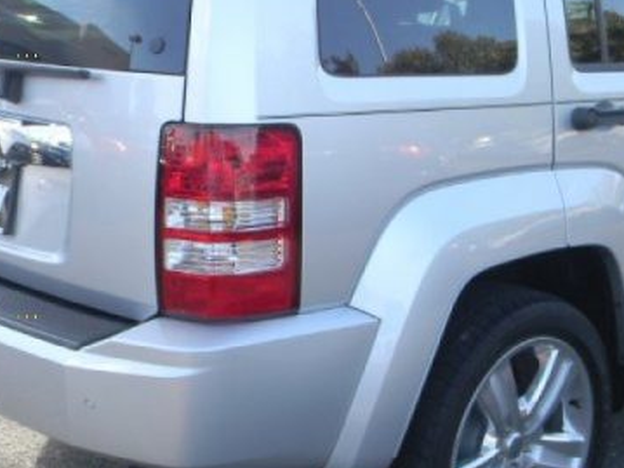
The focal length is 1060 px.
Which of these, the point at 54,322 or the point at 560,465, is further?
the point at 560,465

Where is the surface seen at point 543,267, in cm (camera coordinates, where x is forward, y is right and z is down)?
(295, 65, 9)

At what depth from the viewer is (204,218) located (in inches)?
87.2

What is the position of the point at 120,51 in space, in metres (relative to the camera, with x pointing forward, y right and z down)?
(2.34, -0.42, -0.40)

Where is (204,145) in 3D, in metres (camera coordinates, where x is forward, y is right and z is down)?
(2.19, -0.22, -0.18)

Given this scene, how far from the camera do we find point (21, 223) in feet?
8.55

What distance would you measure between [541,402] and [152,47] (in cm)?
140

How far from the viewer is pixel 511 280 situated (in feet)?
9.46

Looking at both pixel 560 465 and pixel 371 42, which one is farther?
pixel 560 465

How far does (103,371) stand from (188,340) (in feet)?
0.65

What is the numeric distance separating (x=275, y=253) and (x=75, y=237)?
0.50m

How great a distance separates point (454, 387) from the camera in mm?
2531

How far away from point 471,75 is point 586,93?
43 centimetres

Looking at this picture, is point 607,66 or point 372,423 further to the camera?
point 607,66

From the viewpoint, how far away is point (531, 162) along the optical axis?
270 cm

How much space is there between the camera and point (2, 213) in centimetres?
266

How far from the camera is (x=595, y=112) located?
2834mm

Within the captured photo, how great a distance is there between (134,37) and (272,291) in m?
0.63

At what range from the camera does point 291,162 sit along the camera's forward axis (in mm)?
2237

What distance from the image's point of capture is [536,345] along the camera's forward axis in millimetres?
2778

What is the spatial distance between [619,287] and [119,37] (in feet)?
5.13
